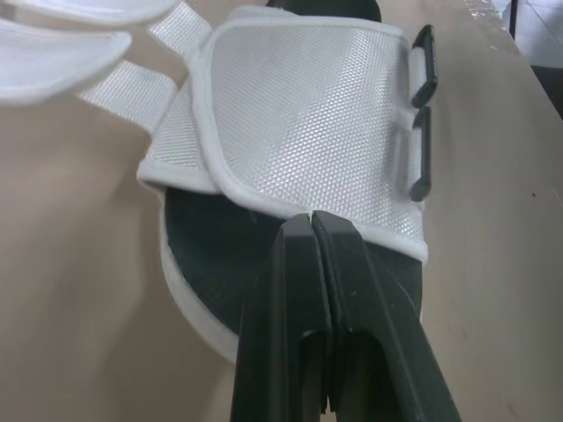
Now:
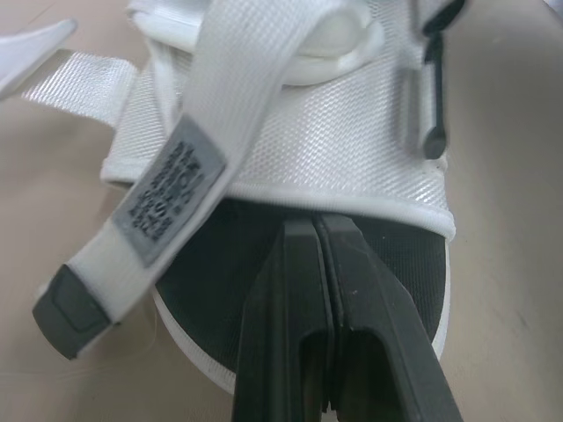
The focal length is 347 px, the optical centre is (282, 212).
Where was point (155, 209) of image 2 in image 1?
moved
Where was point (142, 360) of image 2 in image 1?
[170, 345]
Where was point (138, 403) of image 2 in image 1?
[168, 377]
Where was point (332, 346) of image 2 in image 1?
on the gripper
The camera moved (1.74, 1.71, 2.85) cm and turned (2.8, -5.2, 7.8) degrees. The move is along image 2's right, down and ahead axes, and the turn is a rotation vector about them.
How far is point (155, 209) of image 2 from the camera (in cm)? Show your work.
Same point in image 1: it moved, so can't triangulate
Depth: about 7.4 cm
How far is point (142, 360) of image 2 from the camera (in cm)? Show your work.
Same point in image 1: (170, 345)
Lens distortion: small
Corrected for the turn = (170, 345) rotated by (-2.8, 5.2, -7.8) degrees = (222, 373)
Disparity in x = 222 - 142 = 80 px
Pixels from centre = 222 - 282 = -60 px
Depth = (focal length * move right - pixels from centre * move ahead) / disparity = (347 * 1.74 - (-60) * 2.85) / 80 = (603.78 - (-171)) / 80 = 774.78 / 80 = 9.7 cm
